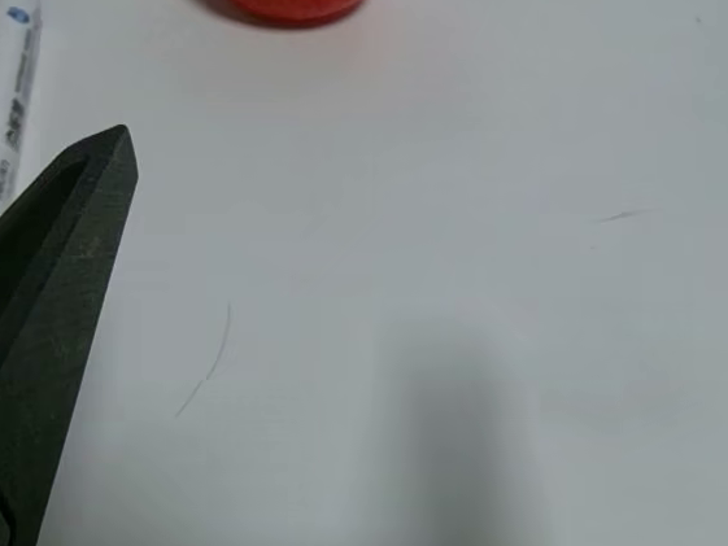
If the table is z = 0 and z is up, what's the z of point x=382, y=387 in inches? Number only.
0.0
